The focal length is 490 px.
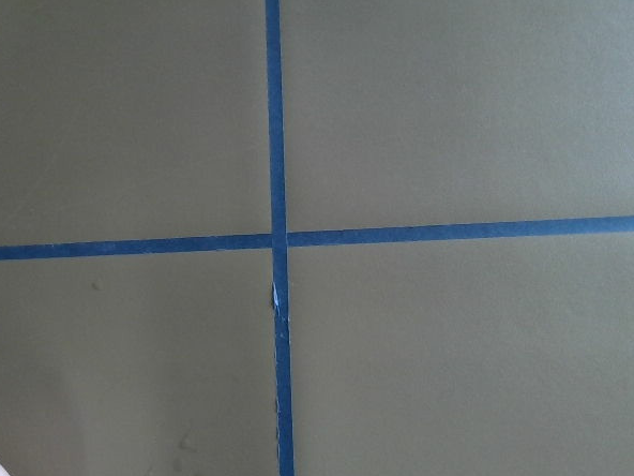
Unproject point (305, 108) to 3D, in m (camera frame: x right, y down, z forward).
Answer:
(-0.008, -0.090, 0.345)

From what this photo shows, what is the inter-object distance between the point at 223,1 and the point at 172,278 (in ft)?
0.657

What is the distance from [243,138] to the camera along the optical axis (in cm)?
34.6

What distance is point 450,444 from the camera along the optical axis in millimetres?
323

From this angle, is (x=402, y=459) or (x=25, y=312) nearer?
(x=402, y=459)

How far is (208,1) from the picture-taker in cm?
35.5

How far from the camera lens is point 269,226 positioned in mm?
340

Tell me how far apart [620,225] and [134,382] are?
34.1cm

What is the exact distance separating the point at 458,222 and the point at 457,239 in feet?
0.038

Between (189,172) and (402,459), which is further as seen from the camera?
(189,172)

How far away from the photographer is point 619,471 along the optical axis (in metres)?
0.315

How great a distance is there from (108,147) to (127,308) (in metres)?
0.115

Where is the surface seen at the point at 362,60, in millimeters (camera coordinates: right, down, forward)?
(32, -123, 345)

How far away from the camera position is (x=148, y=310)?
341 mm

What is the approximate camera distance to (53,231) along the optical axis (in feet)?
1.145

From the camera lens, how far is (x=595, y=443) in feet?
1.042

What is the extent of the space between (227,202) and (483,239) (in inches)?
6.90

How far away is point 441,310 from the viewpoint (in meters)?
0.329

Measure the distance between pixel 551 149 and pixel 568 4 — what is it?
10.2 cm

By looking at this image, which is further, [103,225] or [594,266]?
[103,225]

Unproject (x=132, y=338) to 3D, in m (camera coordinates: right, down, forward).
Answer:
(-0.127, 0.069, 0.340)
